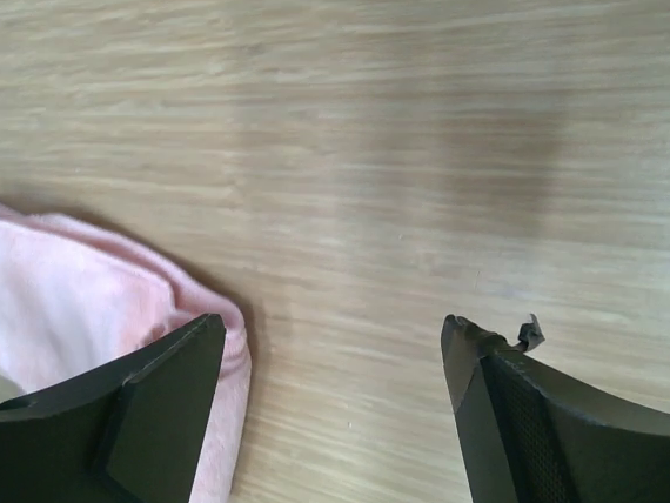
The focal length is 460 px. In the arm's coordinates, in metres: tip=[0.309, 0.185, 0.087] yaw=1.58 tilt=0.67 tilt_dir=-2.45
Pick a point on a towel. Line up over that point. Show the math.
Towel: at (67, 295)
Where the gripper would land: (405, 258)
Offset right in the image: about -0.228 m
Offset up in the image: about -0.058 m
Image right, in the arm's axes = (cos(yaw), sin(yaw)) = (cos(1.58), sin(1.58)) = (-0.009, 1.000)
Image up, in the arm's axes = (-sin(yaw), cos(yaw)) = (-1.000, -0.009)
Move = offset right * image right + offset up * image up = -0.228 * (-0.009, 1.000) + (-0.058) * (-1.000, -0.009) = (0.060, -0.227) m
Target = tip + move = (0.309, 0.185) + (0.060, -0.227) = (0.369, -0.042) m
Distance to move = sqrt(0.060^2 + (-0.227)^2) = 0.235 m
Lined up to begin with (within 0.02 m)? 0.235 >= 0.02, so no
